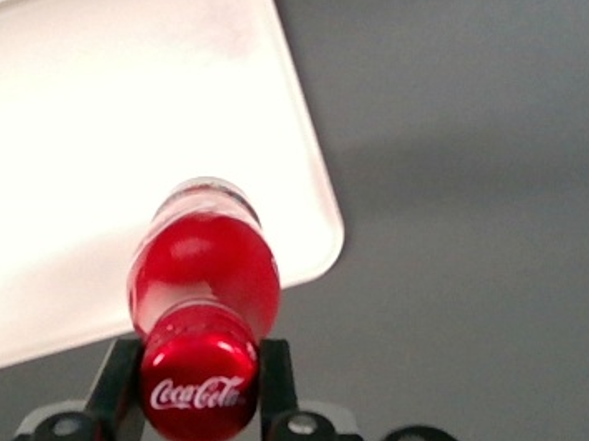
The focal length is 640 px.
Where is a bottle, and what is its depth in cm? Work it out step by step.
Location: (203, 280)
Endpoints: (133, 321), (278, 303)
Span in the image = √((278 − 133)² + (321 − 303)²) = 146 px
True span ≈ 4.3 cm
Distance = focal length × true span / span in the image = 640 × 4.3 / 146 = 18.8 cm
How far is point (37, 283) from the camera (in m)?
0.493
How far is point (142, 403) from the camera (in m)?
0.135
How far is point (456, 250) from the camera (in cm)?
47.6
